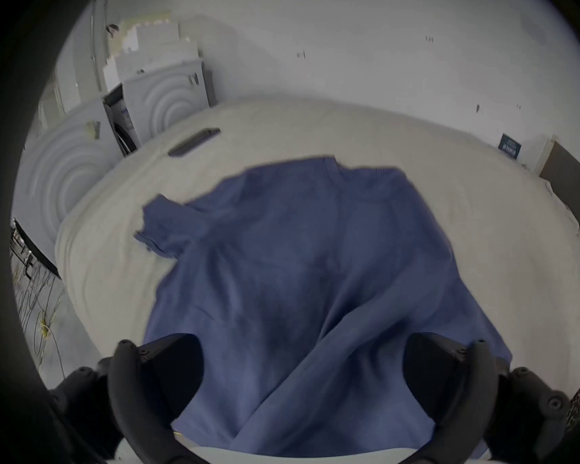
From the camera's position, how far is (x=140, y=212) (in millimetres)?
299

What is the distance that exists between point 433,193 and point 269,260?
308 mm

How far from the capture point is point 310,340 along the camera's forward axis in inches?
5.88

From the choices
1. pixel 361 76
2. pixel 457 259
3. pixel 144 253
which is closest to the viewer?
pixel 457 259

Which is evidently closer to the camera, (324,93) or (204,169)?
(204,169)

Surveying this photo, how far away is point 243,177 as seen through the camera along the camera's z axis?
299mm

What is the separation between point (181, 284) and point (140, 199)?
277 mm

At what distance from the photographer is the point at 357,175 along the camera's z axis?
29.2 centimetres

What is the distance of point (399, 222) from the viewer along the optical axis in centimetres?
22.2

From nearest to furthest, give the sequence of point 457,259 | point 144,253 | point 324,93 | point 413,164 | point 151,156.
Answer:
point 457,259
point 144,253
point 413,164
point 151,156
point 324,93

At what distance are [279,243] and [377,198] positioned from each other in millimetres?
155

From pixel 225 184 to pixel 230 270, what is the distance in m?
0.17

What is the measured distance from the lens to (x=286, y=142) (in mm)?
418

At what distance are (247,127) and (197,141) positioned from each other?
0.15m

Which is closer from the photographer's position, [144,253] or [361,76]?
[144,253]

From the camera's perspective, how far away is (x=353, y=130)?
1.526ft

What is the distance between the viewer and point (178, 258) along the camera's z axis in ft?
0.70

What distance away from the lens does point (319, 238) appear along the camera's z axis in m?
0.22

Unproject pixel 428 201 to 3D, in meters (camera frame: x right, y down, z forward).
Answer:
(0.233, -0.056, 0.267)

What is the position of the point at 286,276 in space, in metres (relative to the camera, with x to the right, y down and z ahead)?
(-0.004, 0.045, 0.191)

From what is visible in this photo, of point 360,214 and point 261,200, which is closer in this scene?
point 360,214

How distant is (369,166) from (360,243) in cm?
19.9

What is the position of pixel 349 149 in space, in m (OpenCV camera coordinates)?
(0.125, -0.180, 0.381)
